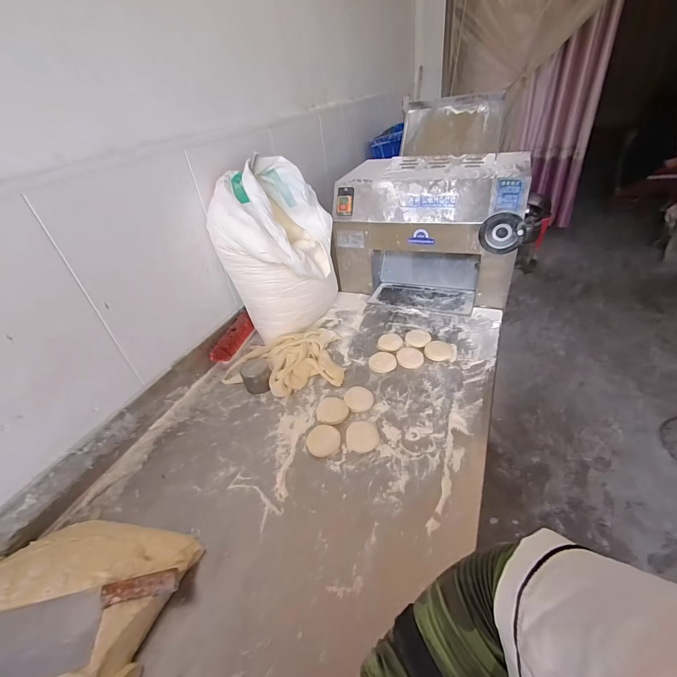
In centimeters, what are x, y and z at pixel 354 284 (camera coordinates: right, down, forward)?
(6.3, -20.8, 129.2)

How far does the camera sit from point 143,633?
1.695 feet

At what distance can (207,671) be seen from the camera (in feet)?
1.584

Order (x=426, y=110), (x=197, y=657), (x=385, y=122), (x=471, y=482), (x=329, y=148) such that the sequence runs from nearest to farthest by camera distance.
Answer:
(x=197, y=657) < (x=471, y=482) < (x=426, y=110) < (x=329, y=148) < (x=385, y=122)

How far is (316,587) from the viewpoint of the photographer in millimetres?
548

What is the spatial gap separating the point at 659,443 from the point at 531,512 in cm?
77.0

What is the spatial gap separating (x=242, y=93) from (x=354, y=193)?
0.458 metres

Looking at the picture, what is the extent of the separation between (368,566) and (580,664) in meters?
0.454

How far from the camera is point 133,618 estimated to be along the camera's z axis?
0.511 m

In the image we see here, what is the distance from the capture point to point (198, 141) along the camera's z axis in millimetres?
932

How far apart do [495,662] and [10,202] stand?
882 mm

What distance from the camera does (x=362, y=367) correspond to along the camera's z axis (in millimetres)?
958

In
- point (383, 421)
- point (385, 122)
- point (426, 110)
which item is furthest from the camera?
point (385, 122)

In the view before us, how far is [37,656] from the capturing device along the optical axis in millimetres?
454

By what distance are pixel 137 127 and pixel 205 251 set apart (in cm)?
32.6

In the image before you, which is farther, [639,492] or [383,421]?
[639,492]

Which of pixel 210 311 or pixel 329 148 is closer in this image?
pixel 210 311

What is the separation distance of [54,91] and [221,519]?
35.91 inches

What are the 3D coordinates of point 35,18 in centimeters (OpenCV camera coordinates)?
(-59.9, -63.3, 66.1)

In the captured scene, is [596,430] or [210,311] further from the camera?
[596,430]

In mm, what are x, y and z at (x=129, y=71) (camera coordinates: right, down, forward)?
(-484, -617, 773)

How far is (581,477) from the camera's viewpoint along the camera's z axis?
1.414 metres

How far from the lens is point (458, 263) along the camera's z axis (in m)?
1.244
